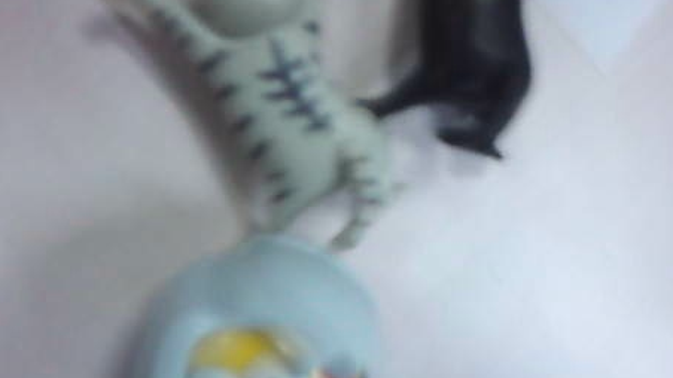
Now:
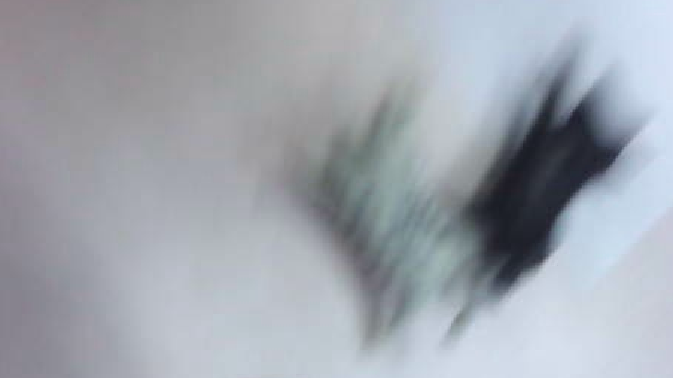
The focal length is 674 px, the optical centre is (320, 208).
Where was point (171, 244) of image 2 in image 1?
out of view
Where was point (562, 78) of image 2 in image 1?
out of view
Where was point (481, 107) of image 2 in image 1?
out of view
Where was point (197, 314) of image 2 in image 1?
[54, 180]
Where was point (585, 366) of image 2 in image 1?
[613, 177]
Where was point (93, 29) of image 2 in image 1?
out of view
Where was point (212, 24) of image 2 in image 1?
out of view
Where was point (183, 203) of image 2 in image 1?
out of view
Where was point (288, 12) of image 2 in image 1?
out of view
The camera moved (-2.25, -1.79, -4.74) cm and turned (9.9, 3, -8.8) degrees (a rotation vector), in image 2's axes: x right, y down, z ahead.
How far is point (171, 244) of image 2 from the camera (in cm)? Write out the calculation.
In image 1: out of view, so can't triangulate
Depth ~ 15.8 cm
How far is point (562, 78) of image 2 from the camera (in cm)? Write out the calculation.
In image 1: out of view, so can't triangulate
Depth ~ 18.9 cm
